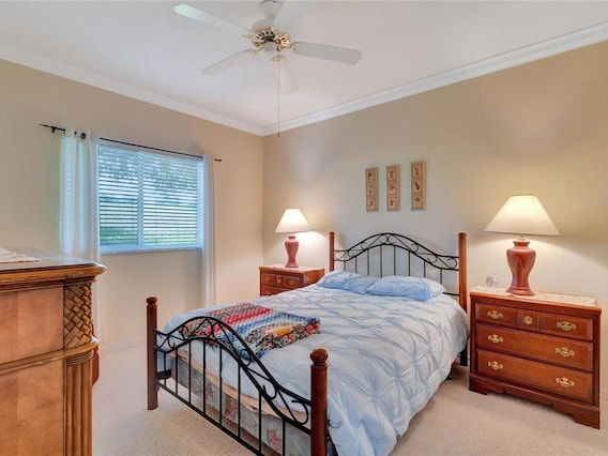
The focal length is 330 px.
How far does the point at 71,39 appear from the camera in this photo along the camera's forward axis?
2.58 meters

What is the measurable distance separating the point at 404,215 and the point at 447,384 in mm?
1628

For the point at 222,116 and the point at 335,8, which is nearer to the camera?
the point at 335,8

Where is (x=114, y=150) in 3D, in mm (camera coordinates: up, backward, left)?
(802, -3398, 1962)

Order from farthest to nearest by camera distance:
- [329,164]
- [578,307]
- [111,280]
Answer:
[329,164] > [111,280] > [578,307]

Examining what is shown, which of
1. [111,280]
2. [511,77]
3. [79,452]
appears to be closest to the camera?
[79,452]

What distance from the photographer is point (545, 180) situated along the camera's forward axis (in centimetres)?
265

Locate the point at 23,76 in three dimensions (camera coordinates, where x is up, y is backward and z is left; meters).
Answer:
(1.30, -2.83, 2.41)

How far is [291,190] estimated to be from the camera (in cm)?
453

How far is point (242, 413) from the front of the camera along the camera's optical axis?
1.78m

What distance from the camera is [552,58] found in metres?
2.61

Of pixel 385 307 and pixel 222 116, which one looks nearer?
pixel 385 307

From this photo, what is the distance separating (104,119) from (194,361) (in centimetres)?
265

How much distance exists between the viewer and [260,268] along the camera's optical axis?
4.16 metres

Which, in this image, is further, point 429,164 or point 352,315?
point 429,164

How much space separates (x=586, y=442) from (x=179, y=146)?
14.3 ft

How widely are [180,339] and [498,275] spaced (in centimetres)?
265

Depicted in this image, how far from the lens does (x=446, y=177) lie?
10.4ft

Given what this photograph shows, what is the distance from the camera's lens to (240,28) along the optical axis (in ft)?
6.43

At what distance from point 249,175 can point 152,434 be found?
11.0ft

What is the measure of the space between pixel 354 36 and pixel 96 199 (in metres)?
2.74

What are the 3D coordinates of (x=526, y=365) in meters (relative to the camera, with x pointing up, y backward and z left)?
(-0.98, -2.32, -1.59)

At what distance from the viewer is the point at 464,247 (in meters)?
2.97
